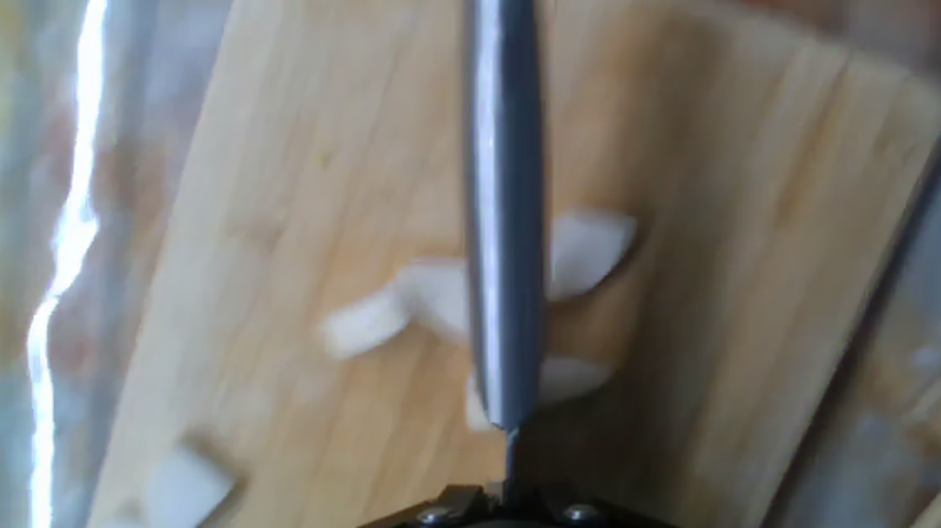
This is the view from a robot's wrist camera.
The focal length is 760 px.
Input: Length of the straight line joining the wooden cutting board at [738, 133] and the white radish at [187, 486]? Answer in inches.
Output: Approximately 9.1 inches
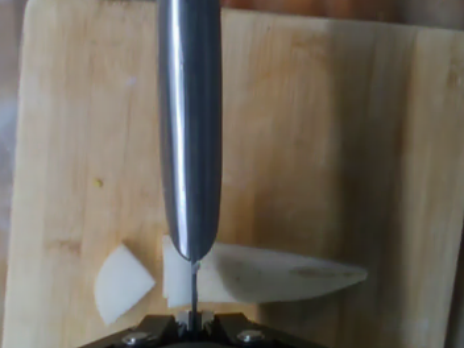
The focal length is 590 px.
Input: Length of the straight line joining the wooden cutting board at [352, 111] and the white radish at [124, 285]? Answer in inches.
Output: Approximately 5.9 inches
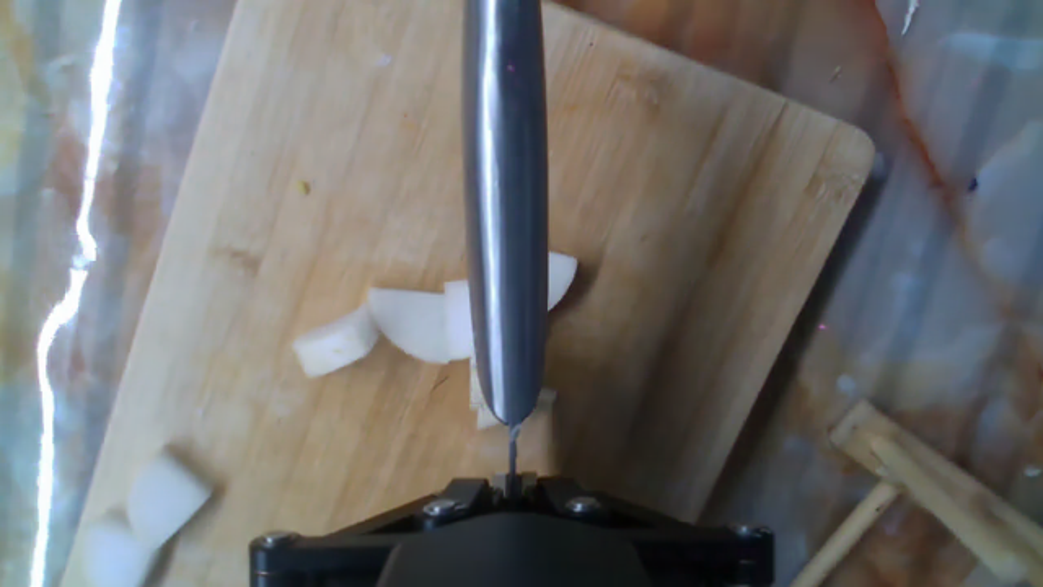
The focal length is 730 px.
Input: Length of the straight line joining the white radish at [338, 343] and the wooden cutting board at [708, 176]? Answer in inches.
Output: Approximately 5.8 inches
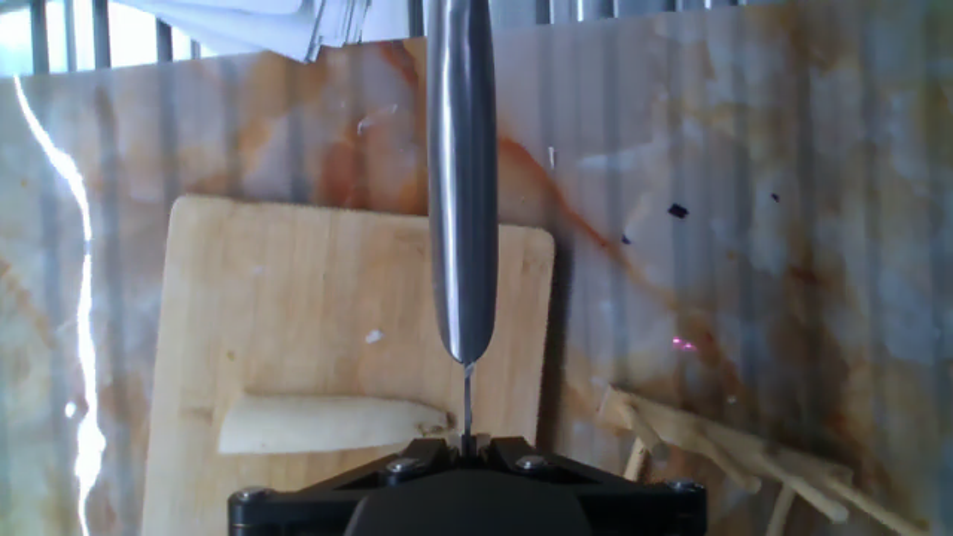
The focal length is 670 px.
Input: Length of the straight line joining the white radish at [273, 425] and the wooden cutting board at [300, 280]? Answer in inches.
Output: Approximately 3.4 inches
